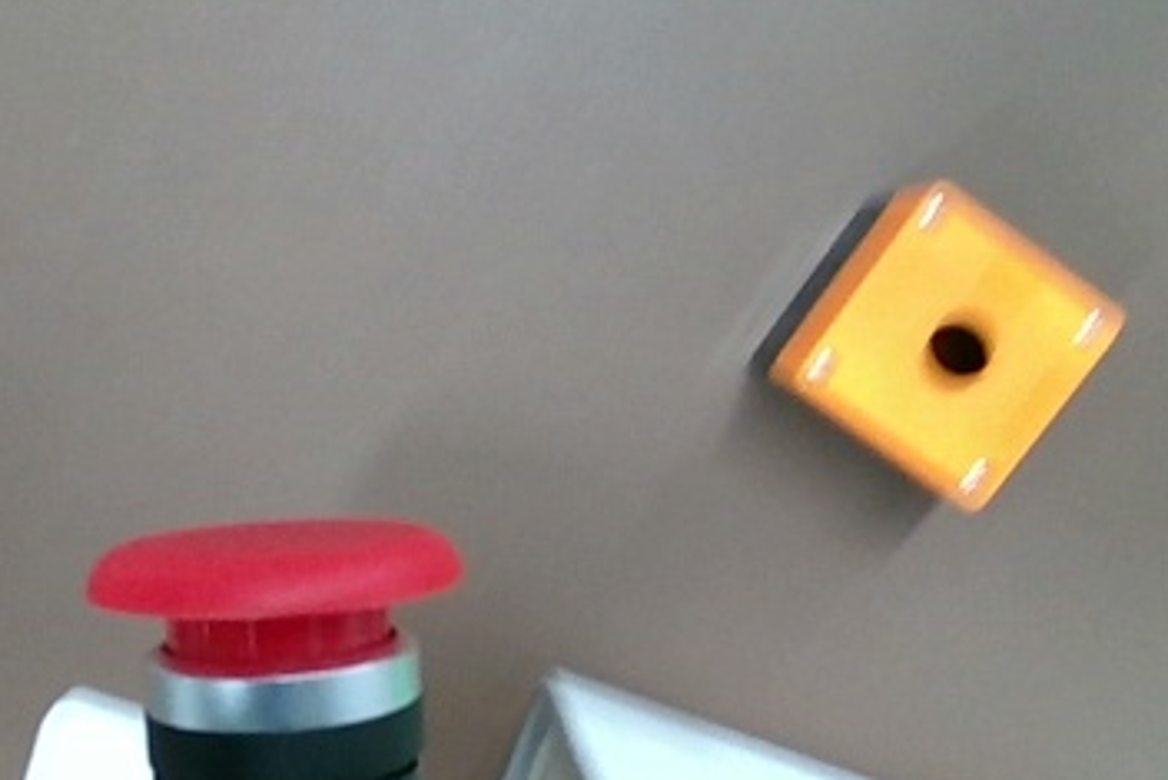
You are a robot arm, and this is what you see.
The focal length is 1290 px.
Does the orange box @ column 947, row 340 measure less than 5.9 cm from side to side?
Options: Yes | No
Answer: No
